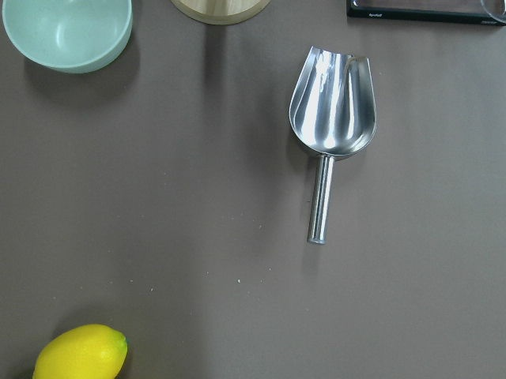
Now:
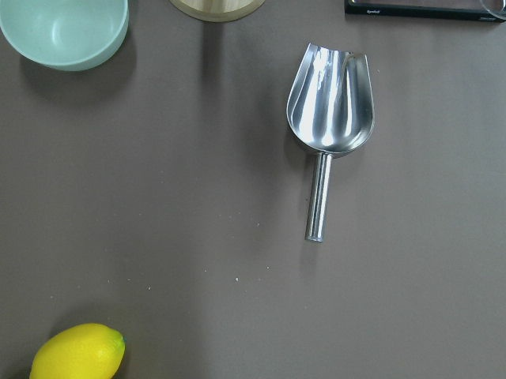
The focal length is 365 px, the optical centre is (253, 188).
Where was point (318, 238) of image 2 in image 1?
[320, 241]
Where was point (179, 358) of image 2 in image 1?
[181, 359]
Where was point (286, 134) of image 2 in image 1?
[288, 136]
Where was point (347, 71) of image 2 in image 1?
[349, 74]
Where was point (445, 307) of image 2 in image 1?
[447, 309]
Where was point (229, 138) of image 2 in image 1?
[232, 140]
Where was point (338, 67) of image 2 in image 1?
[340, 70]
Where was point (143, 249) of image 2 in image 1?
[146, 250]
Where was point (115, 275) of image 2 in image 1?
[117, 277]
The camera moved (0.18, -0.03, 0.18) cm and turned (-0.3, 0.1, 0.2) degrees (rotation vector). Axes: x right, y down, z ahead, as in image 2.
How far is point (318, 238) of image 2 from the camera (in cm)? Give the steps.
In image 1: (320, 241)
Lens distortion: small
Without the rotation = (320, 241) rotated by (0.3, -0.1, -0.2) degrees = (319, 239)
Parallax in x = 319 - 318 = 1 px, too small to triangulate
Depth ≈ 36.6 cm
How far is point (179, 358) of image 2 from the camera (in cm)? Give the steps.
In image 1: (181, 359)
Lens distortion: small
Without the rotation = (181, 359) rotated by (0.3, -0.1, -0.2) degrees = (181, 357)
Parallax in x = 181 - 179 = 2 px, too small to triangulate
Depth ≈ 39.9 cm
